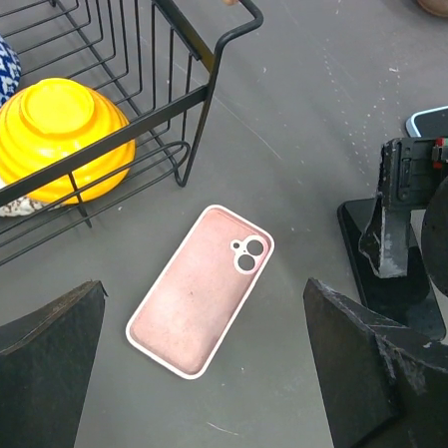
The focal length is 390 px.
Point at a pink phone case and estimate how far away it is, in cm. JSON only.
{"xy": [180, 324], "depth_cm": 34.0}
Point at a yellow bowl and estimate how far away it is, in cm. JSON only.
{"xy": [56, 117], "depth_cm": 30.5}
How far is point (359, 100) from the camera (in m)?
0.447
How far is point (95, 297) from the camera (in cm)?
13.8
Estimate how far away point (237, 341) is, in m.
0.342
